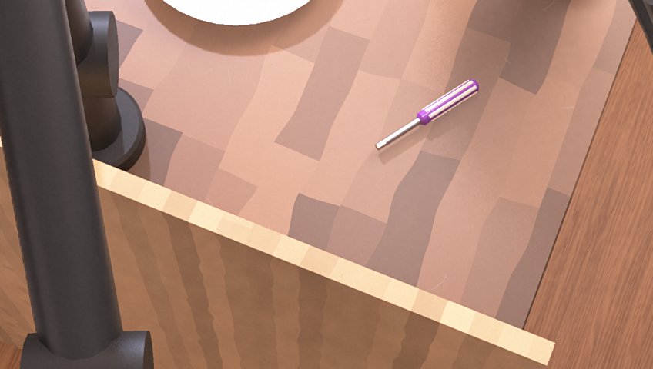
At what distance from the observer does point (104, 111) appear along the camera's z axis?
1.261m

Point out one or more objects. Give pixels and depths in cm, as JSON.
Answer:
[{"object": "screwdriver", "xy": [435, 110], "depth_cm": 137.4}]

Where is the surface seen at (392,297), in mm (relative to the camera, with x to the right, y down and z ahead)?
(53, 92, 1053)

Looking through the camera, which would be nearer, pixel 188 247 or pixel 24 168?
pixel 24 168

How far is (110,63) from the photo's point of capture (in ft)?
3.830

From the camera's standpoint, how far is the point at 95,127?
127.5 cm

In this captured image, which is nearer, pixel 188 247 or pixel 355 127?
pixel 188 247

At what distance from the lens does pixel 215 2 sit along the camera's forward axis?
1.419 meters

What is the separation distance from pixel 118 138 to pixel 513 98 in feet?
1.385

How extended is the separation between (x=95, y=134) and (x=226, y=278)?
219 millimetres

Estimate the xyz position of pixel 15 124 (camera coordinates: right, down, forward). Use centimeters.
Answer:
(-21.5, -4.2, 89.9)

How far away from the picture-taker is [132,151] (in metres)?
1.332

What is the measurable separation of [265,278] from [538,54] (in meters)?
0.459

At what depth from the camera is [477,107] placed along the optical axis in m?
1.393

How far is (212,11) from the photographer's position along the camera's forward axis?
140.7 centimetres

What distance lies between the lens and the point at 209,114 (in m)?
1.383

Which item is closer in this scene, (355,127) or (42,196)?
(42,196)

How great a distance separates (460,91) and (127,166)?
14.16 inches
